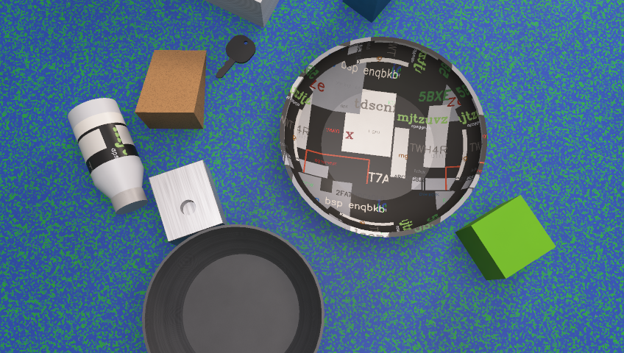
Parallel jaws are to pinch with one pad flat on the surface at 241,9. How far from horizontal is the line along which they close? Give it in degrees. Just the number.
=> 0
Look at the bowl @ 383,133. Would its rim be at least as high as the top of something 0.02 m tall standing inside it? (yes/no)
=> yes
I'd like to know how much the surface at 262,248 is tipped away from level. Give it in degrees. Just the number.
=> 68
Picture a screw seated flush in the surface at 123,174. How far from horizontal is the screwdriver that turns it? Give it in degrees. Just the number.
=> 56
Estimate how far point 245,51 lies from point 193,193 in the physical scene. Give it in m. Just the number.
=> 0.16
